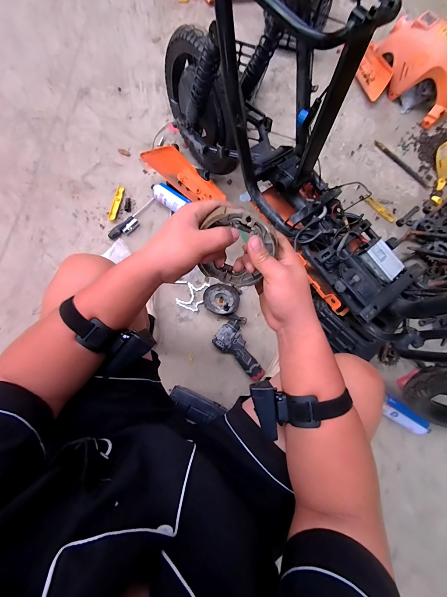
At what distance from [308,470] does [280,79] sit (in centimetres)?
153.7

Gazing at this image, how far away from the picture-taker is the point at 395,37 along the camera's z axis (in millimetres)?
1099

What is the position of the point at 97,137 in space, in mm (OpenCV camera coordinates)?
(-541, -689, 1088)

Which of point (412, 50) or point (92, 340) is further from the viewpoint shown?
point (412, 50)

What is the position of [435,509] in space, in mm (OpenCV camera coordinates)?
(769, 767, 909)

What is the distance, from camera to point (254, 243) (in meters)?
0.306

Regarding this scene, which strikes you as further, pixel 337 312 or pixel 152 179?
pixel 152 179

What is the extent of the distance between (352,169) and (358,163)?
0.157 ft

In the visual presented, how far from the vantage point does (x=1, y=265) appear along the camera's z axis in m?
0.943

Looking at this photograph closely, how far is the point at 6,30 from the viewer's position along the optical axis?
45.23 inches

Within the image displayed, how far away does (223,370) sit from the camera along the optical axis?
0.893m

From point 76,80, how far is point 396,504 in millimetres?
2157

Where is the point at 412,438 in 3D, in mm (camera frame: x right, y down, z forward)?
(691, 509, 917)

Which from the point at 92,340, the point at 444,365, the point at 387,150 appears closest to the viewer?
the point at 92,340

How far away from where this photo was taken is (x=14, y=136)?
3.646ft

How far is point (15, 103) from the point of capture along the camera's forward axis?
117.0 centimetres

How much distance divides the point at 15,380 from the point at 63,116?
4.174 feet

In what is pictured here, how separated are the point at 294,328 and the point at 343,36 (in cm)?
45.2

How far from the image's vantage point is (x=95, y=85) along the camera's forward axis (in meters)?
1.157

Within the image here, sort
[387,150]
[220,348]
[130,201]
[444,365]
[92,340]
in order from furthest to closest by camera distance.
[387,150] > [130,201] > [220,348] > [444,365] > [92,340]

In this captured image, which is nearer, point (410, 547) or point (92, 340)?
point (92, 340)

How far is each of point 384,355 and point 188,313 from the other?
72.8cm

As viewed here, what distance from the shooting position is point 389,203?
3.467ft
